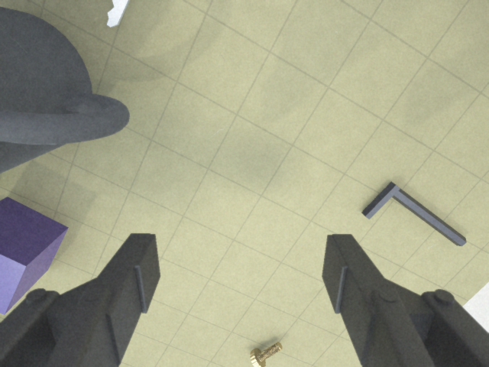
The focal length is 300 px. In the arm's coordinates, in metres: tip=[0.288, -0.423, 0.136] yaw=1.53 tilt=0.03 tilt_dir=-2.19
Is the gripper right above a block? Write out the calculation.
Block: pixel (24, 249)
Going straight down, the gripper lands at: (244, 183)
Error right in the image ~ -0.123 m
Error up in the image ~ -0.028 m
Image right, in the arm's axes = (cos(yaw), sin(yaw)) = (cos(1.53), sin(1.53)) = (0.041, 0.999)
Image up, in the arm's axes = (-sin(yaw), cos(yaw)) = (-0.999, 0.041)
Move = error right * image right + error up * image up = -0.123 * (0.041, 0.999) + (-0.028) * (-0.999, 0.041) = (0.023, -0.124) m
New position = tip + move = (0.288, -0.423) + (0.023, -0.124) = (0.311, -0.547) m
Distance to move = sqrt(0.023**2 + (-0.124)**2) = 0.126 m
Lined up (within 0.02 m)? 0.126 >= 0.02, so no
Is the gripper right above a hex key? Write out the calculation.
Hex key: pixel (415, 209)
Going straight down, the gripper lands at: (244, 183)
Error right in the image ~ 0.105 m
Error up in the image ~ -0.013 m
Image right, in the arm's axes = (cos(yaw), sin(yaw)) = (cos(1.53), sin(1.53)) = (0.041, 0.999)
Image up, in the arm's axes = (-sin(yaw), cos(yaw)) = (-0.999, 0.041)
Move = error right * image right + error up * image up = 0.105 * (0.041, 0.999) + (-0.013) * (-0.999, 0.041) = (0.017, 0.104) m
New position = tip + move = (0.288, -0.423) + (0.017, 0.104) = (0.305, -0.319) m
Distance to move = sqrt(0.017**2 + 0.104**2) = 0.105 m
Lined up (within 0.02 m)? 0.105 >= 0.02, so no
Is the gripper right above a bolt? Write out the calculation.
Bolt: pixel (261, 355)
Going straight down, the gripper lands at: (244, 183)
Error right in the image ~ 0.015 m
Error up in the image ~ -0.137 m
Image right, in the arm's axes = (cos(yaw), sin(yaw)) = (cos(1.53), sin(1.53)) = (0.041, 0.999)
Image up, in the arm's axes = (-sin(yaw), cos(yaw)) = (-0.999, 0.041)
Move = error right * image right + error up * image up = 0.015 * (0.041, 0.999) + (-0.137) * (-0.999, 0.041) = (0.137, 0.009) m
New position = tip + move = (0.288, -0.423) + (0.137, 0.009) = (0.425, -0.414) m
Distance to move = sqrt(0.137**2 + 0.009**2) = 0.137 m
Lined up (within 0.02 m)? 0.137 >= 0.02, so no
